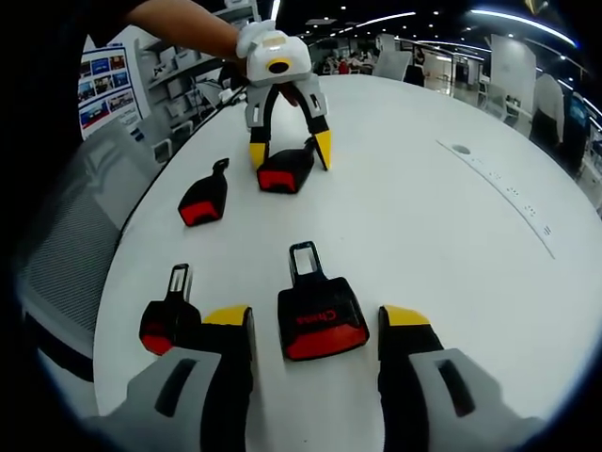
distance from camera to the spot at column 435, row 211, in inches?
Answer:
roughly 7.3 in
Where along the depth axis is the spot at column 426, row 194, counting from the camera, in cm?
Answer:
roughly 20.7 cm
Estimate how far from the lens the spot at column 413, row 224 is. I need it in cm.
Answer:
roughly 17.9 cm
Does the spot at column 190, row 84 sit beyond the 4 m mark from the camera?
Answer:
no
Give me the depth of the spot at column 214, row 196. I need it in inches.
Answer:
roughly 8.5 in
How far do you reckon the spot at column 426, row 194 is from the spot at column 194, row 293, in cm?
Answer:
roughly 27.4 cm
